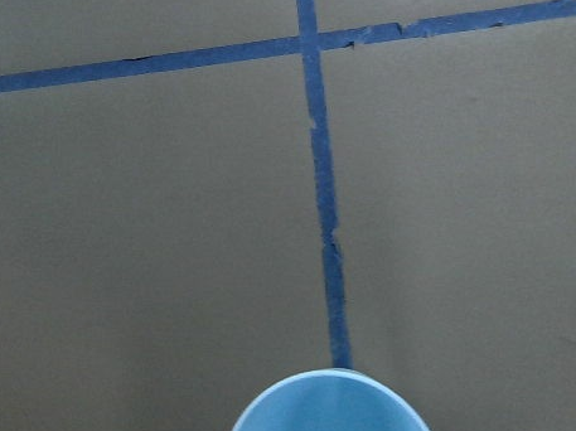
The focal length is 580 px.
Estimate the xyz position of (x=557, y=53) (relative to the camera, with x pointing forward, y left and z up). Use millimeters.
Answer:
(292, -137, 82)

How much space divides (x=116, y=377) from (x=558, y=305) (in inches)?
8.69

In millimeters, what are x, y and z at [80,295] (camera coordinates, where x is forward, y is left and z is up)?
(308, 109, -42)

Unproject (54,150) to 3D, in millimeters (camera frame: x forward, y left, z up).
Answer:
(320, 128, 36)

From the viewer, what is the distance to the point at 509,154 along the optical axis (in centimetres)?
28.9

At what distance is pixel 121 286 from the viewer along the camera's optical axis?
0.306 meters

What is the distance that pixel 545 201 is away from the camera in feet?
0.932

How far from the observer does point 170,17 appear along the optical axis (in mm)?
321

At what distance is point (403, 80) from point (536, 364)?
6.06 inches

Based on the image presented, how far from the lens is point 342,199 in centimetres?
29.7

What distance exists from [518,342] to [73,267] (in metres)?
0.227

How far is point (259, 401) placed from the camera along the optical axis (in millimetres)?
207

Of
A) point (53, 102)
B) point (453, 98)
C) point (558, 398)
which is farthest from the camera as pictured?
point (53, 102)

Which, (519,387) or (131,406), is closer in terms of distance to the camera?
(519,387)

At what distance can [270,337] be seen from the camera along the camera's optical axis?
29.3 cm

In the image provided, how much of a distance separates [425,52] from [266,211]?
117 millimetres

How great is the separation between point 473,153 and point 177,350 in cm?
18.0

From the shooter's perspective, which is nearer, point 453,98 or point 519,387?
point 519,387

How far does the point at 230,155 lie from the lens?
1.007 ft

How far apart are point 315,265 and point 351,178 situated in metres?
0.048

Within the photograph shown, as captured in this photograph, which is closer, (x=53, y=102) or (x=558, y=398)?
(x=558, y=398)

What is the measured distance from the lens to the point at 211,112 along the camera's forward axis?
0.311 metres

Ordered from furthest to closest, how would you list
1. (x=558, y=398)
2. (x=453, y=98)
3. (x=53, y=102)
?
(x=53, y=102) > (x=453, y=98) > (x=558, y=398)
